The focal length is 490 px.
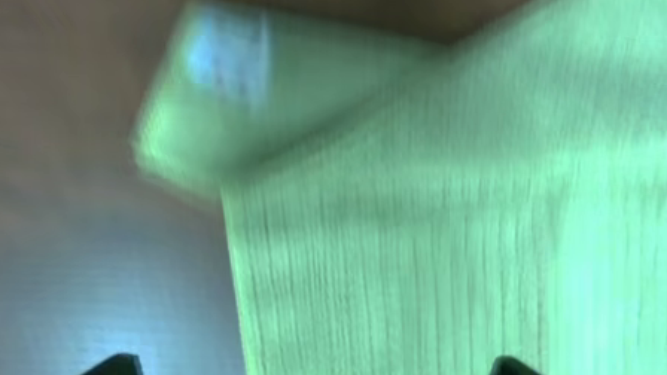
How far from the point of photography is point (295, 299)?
0.196 metres

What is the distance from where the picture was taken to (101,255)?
181 mm

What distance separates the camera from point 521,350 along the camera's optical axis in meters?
0.215

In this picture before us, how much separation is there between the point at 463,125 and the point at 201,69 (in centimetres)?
10.8

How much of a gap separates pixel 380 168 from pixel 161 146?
0.087 m

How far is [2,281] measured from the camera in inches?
6.89

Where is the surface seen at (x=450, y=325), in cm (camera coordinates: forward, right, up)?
(20.8, 5.0, -6.0)

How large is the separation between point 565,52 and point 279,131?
12.6cm

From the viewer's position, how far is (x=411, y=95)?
200 mm

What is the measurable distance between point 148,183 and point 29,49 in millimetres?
64

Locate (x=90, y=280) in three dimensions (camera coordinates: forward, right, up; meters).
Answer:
(0.181, -0.094, -0.036)

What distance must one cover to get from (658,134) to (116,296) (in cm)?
24.1

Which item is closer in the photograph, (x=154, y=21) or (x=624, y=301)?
(x=154, y=21)

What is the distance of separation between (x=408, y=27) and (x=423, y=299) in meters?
0.112

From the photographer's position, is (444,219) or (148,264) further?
(444,219)

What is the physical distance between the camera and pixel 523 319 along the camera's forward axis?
214 mm

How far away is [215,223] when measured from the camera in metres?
0.188

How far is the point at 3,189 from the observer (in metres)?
0.174

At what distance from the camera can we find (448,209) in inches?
8.09

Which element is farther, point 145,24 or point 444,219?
point 444,219

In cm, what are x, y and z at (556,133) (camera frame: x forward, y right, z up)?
(21.2, 9.5, 2.3)
